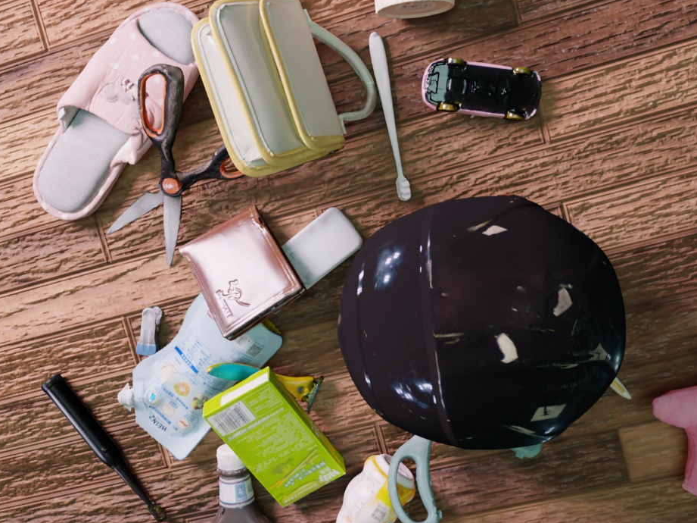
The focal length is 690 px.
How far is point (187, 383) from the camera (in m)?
0.760
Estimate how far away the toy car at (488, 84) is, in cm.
71.1
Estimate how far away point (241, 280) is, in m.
0.724
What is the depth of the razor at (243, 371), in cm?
75.6
